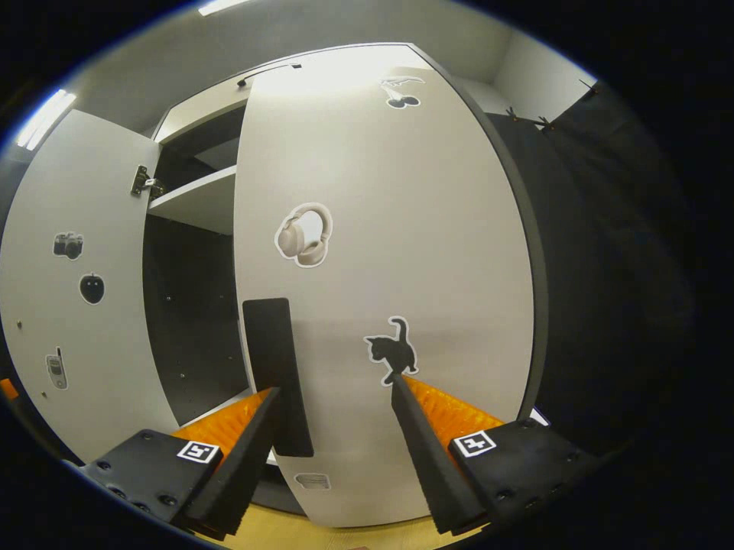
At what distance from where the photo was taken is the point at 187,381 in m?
0.324

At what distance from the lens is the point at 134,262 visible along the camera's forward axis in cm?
24.2

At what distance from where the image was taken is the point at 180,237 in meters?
0.358

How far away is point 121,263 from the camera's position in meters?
0.214

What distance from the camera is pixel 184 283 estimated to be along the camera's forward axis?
1.206 ft

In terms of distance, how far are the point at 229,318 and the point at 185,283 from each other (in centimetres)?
17.9

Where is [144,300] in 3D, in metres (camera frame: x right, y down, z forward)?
(-0.339, 0.044, 0.259)

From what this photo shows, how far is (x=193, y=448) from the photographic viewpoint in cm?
5.2

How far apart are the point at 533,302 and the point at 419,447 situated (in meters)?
0.169

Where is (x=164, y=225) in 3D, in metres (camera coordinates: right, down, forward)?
(-0.351, -0.104, 0.313)

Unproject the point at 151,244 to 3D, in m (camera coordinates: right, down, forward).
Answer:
(-0.348, -0.062, 0.283)

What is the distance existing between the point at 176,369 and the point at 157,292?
162 mm

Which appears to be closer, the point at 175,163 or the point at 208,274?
the point at 175,163

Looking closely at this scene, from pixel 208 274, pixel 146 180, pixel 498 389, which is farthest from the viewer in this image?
pixel 208 274

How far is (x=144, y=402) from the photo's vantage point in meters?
0.201

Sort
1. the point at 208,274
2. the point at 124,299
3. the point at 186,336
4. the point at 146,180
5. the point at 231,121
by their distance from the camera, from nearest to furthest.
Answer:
the point at 124,299
the point at 146,180
the point at 231,121
the point at 186,336
the point at 208,274

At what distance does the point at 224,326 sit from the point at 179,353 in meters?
0.167

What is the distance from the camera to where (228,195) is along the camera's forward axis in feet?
1.019

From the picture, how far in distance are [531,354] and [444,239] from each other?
14.2cm

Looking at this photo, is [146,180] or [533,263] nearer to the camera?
[533,263]

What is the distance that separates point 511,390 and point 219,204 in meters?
0.481

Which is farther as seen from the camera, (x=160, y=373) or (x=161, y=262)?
(x=161, y=262)

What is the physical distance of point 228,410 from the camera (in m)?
0.097
